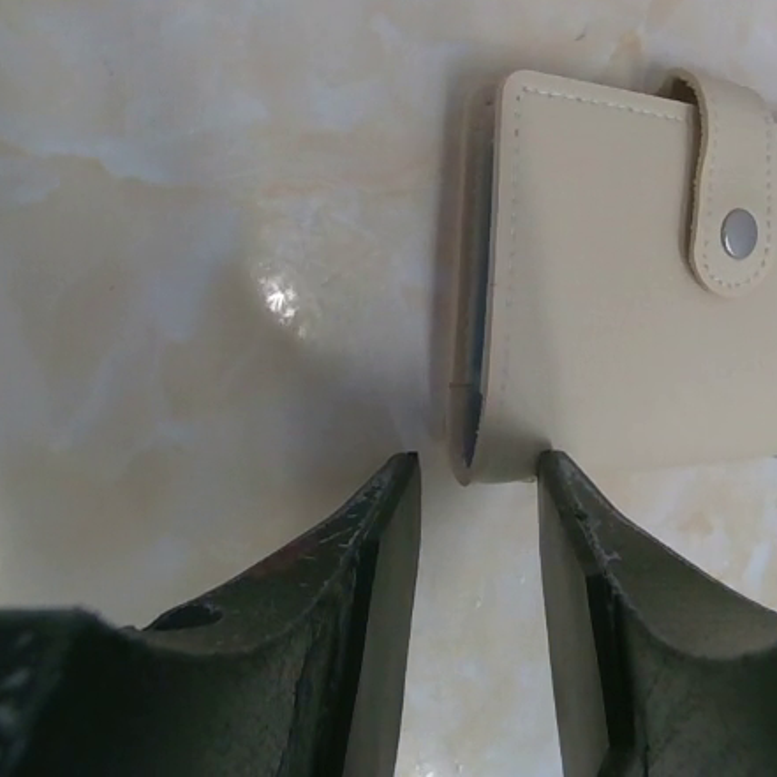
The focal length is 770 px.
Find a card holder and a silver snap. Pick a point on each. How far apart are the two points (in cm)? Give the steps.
Card holder: pixel (675, 221), depth ≈ 16.0 cm
Silver snap: pixel (737, 229), depth ≈ 16.5 cm
Gap in the image plane ≈ 1.4 cm
Depth gap = 16.5 - 16.0 = 0.5 cm
Total distance = √(gap in the image plane² + depth gap²) = √(1.4² + 0.5²) = 1.5 cm
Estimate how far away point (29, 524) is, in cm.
12.3
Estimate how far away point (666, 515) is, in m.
0.188
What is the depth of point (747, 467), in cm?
19.9
